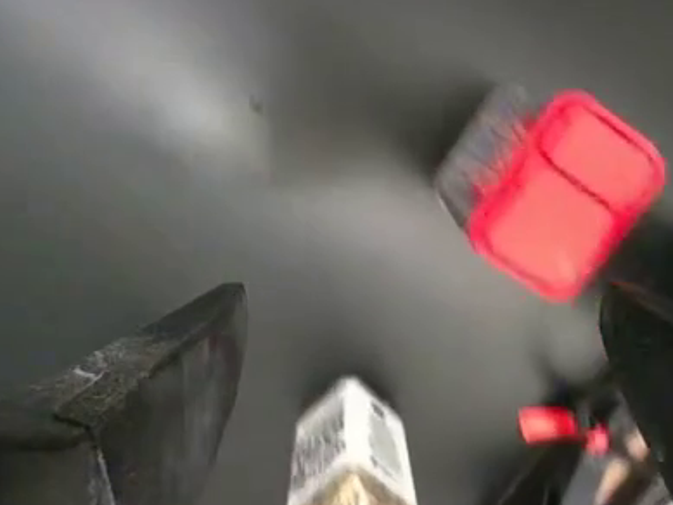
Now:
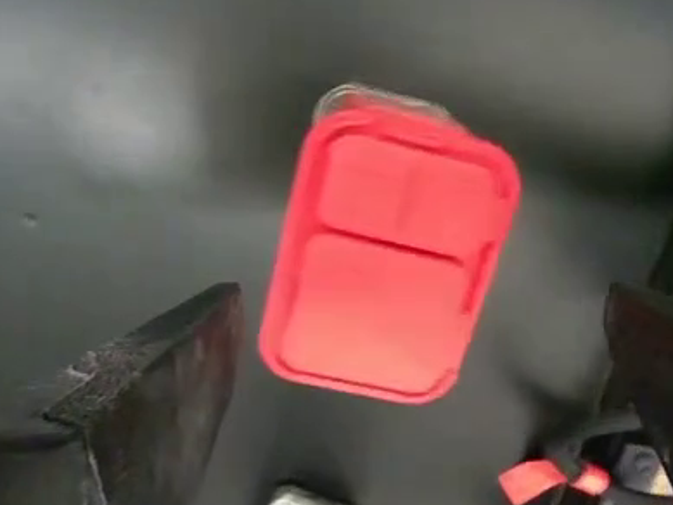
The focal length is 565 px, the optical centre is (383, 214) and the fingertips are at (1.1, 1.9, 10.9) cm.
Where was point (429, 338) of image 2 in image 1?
[581, 252]
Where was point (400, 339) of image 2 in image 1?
[562, 246]
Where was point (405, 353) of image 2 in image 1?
[567, 258]
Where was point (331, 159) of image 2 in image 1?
[570, 123]
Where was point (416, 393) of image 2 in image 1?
[554, 288]
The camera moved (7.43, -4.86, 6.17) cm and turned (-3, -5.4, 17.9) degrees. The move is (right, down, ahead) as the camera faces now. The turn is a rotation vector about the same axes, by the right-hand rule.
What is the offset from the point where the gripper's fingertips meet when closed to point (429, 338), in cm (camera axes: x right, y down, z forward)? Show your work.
In image 1: (581, 252)
Lens distortion: small
With the camera's turn undone = (581, 252) rotated by (3, 5.4, -17.9) degrees = (640, 150)
Disparity in x = 640 − 429 = 211 px
Pixels from centre = 640 − 383 = 257 px
Depth = (focal length × move right − pixels from centre × move ahead) ÷ disparity = (565 × 7.43 − 257 × 6.17) ÷ 211 = (4197.95 − 1585.69) ÷ 211 = 2612.26 ÷ 211 = 12.4 cm
Right of the camera = (x − centre x) × depth ÷ focal length = (429 − 383) × 12.4 ÷ 565 = 1.0 cm
Down from the camera = (y − centre y) × depth ÷ focal length = (338 − 214) × 12.4 ÷ 565 = 2.7 cm
Offset = (right, down, depth) − fingertips = (1.0, 2.7, 12.4) − (1.1, 1.9, 10.9) = (-0.1, 0.8, 1.5) cm
Is that point where the fingertips would close? maybe
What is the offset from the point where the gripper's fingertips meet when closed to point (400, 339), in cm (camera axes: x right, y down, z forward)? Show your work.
In image 1: (562, 246)
Lens distortion: small
With the camera's turn undone = (562, 246) rotated by (3, 5.4, -17.9) degrees = (619, 150)
Disparity in x = 619 − 400 = 219 px
Pixels from centre = 619 − 383 = 236 px
Depth = (focal length × move right − pixels from centre × move ahead) ÷ disparity = (565 × 7.43 − 236 × 6.17) ÷ 219 = (4197.95 − 1456.12) ÷ 219 = 2741.83 ÷ 219 = 12.5 cm
Right of the camera = (x − centre x) × depth ÷ focal length = (400 − 383) × 12.5 ÷ 565 = 0.4 cm
Down from the camera = (y − centre y) × depth ÷ focal length = (339 − 214) × 12.5 ÷ 565 = 2.8 cm
Offset = (right, down, depth) − fingertips = (0.4, 2.8, 12.5) − (1.1, 1.9, 10.9) = (-0.7, 0.9, 1.6) cm
Is that point where the fingertips would close? maybe
